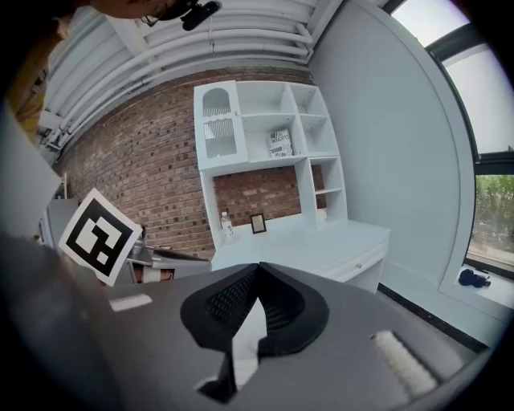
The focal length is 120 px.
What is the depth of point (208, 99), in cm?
63.3
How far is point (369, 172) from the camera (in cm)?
75.2
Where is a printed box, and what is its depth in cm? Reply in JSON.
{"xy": [279, 144], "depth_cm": 88.1}
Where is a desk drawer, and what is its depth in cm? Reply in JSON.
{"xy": [361, 264], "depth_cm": 43.0}
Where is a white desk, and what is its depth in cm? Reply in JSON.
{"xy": [321, 242], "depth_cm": 60.5}
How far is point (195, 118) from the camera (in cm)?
62.9
